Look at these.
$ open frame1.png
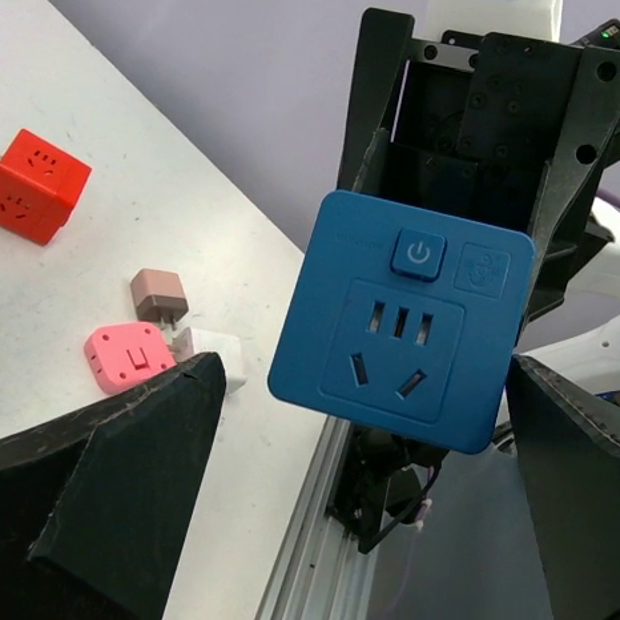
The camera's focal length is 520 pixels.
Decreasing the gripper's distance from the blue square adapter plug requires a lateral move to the right.
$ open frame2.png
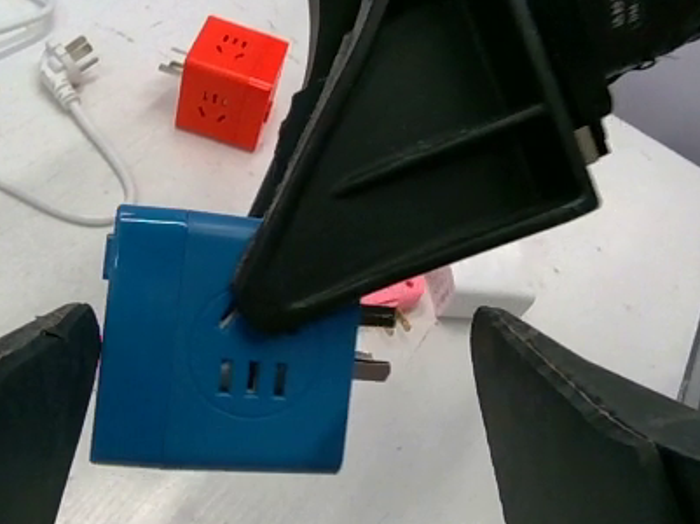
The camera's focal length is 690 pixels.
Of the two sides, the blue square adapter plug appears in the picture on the left.
